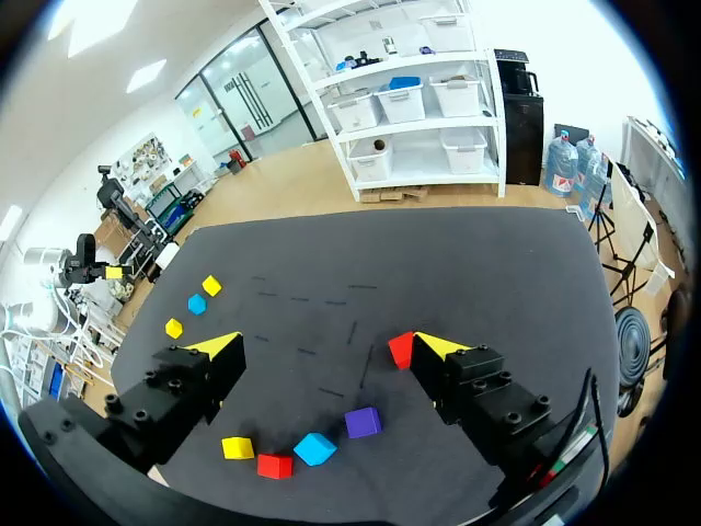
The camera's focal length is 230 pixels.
Question: Which is nearer to us in this shot, the spot at pixel (297, 218) or the spot at pixel (193, 96)? Use a full sentence.
Answer: Of the spot at pixel (297, 218) and the spot at pixel (193, 96), the one in front from the camera's view is the spot at pixel (297, 218).

Question: Along the viewing direction, how far away is the spot at pixel (139, 241)? Use a full sentence.
Answer: Seen from the camera, the spot at pixel (139, 241) lies at a depth of 1.753 m.

Question: Which is closest to the camera between the spot at pixel (260, 116) and the spot at pixel (405, 237)? Use a full sentence.
Answer: Of the spot at pixel (260, 116) and the spot at pixel (405, 237), the shallower in depth is the spot at pixel (405, 237).

Question: Is the spot at pixel (268, 261) set back farther from the camera than the spot at pixel (477, 153)? Reply YES or NO.
Answer: NO.

Question: Not the pixel distance, the real one: how far is the spot at pixel (405, 237) from the spot at pixel (193, 96)? Use a full sentence.
Answer: The segment joining the spot at pixel (405, 237) and the spot at pixel (193, 96) has a length of 4.322 m.

Question: How far is it from the spot at pixel (139, 241) over to the spot at pixel (260, 116)? Use a full sentence.
Answer: The vector from the spot at pixel (139, 241) to the spot at pixel (260, 116) has a length of 2.458 m.

